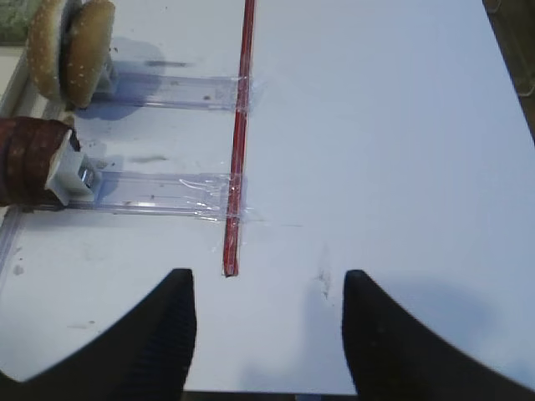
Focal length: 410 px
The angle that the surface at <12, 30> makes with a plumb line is 19°.
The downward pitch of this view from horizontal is 63°.
